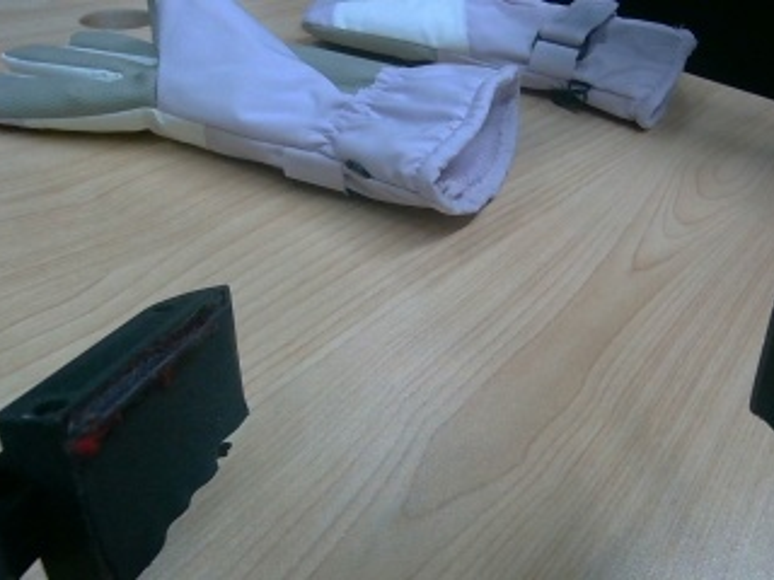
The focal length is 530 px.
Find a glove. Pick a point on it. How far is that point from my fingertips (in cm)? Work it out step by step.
Where the fingertips would meet: pixel (495, 320), depth ≈ 11.2 cm
Glove: pixel (388, 134), depth ≈ 19.5 cm
Ahead = object depth - fingertip depth = 19.5 - 11.2 = 8.3 cm
Right of the fingertips ≈ -3.2 cm
Down from the fingertips ≈ -6.4 cm
Distance = √(ahead² + right² + down²) = √(8.3² + (-3.2)² + (-6.4)²) = 11.0 cm
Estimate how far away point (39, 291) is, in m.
0.17
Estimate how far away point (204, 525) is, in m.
0.12
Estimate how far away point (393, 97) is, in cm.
20.7
